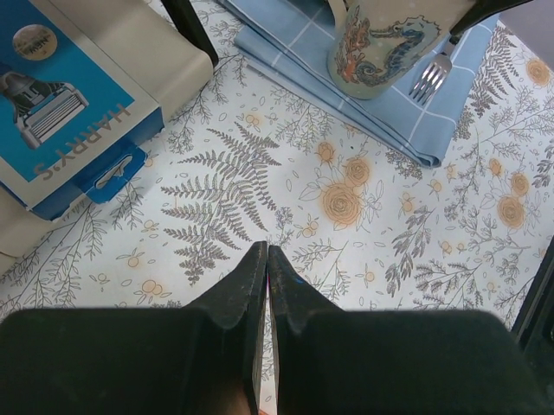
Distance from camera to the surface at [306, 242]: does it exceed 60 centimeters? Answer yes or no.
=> No
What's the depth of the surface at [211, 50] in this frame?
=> 31.0 centimeters
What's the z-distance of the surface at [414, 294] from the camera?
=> 34.3 centimeters
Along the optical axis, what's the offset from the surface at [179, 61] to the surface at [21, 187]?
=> -8.3 centimeters
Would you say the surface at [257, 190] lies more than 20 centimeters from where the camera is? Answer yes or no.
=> Yes
